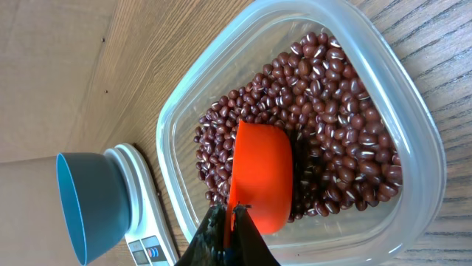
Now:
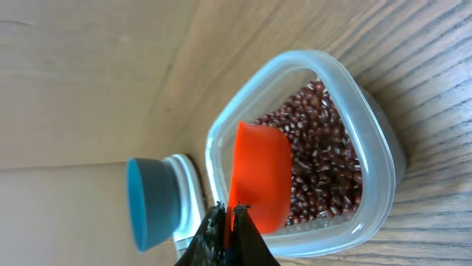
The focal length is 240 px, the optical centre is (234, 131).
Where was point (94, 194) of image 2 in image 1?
[21, 197]
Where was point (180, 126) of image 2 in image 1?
[122, 111]
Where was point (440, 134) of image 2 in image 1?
[453, 105]
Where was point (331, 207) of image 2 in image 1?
[326, 205]
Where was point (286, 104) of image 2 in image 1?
[260, 76]
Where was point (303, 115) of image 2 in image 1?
[284, 89]
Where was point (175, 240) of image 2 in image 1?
[128, 242]
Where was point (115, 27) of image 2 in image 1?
out of view
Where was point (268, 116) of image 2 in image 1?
[236, 93]
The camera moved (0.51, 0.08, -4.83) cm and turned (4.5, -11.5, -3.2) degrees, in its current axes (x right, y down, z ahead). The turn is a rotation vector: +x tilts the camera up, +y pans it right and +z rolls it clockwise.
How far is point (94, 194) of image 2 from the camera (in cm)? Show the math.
In image 1: (21, 197)
Lens distortion: small
With the camera's turn undone = (21, 197) rotated by (-4.5, 11.5, 3.2) degrees = (88, 198)
Disparity in x = 88 - 94 = -6 px, too small to triangulate
Depth ≈ 106.8 cm
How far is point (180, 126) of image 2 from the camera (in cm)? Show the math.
In image 1: (122, 111)
Lens distortion: small
With the camera's turn undone = (122, 111) rotated by (-4.5, 11.5, 3.2) degrees = (177, 126)
Disparity in x = 177 - 180 = -3 px, too small to triangulate
Depth ≈ 51.4 cm
